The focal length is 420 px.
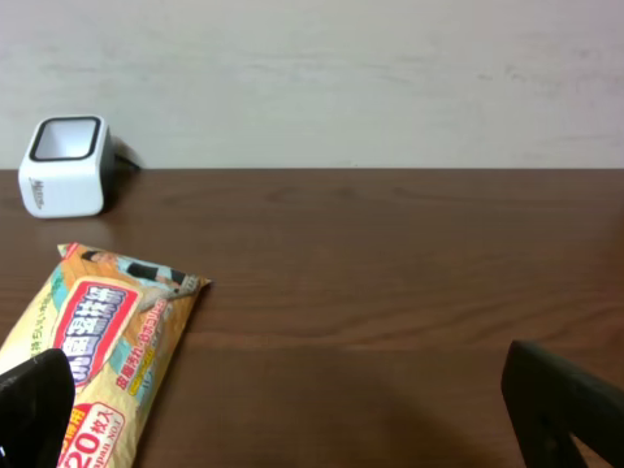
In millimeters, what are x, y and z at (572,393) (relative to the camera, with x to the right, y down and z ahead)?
(45, 28, 76)

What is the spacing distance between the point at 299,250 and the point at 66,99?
0.385 metres

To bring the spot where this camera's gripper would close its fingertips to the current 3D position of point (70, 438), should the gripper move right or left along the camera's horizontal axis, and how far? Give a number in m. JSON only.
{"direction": "left", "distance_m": 0.113}

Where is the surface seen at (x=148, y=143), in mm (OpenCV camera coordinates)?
(-229, -127, 576)

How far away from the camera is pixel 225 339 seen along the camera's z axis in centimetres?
31.7

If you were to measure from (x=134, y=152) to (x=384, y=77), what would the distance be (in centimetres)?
35.7

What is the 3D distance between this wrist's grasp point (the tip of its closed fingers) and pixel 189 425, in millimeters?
194

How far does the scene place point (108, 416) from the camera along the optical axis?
21.6 centimetres

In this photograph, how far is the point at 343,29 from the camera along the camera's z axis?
0.522 meters

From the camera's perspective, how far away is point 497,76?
1.862 feet

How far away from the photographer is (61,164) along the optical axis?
0.443m

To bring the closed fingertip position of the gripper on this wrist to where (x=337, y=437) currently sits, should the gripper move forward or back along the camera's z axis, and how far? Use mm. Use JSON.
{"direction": "forward", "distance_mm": 160}

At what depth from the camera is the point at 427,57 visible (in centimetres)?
54.8

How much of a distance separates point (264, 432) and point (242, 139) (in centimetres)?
42.0

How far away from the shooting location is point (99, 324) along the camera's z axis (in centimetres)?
25.4

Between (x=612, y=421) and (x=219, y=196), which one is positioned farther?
(x=219, y=196)

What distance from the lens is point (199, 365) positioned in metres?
0.295

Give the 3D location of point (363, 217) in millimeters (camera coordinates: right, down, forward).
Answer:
(58, -18, 486)

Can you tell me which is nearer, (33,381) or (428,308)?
(33,381)

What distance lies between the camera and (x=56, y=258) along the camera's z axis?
398 millimetres

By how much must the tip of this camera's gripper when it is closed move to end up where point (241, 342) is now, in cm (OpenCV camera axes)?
(-4.6, 4.7, 22.1)

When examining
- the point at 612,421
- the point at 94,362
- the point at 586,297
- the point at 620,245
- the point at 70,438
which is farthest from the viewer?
the point at 620,245

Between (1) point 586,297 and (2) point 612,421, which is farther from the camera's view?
(1) point 586,297

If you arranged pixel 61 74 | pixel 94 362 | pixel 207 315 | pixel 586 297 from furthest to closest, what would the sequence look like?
pixel 61 74, pixel 586 297, pixel 207 315, pixel 94 362

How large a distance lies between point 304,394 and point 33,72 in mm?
529

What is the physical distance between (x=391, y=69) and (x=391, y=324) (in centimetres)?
35.7

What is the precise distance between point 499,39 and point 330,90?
21.9 centimetres
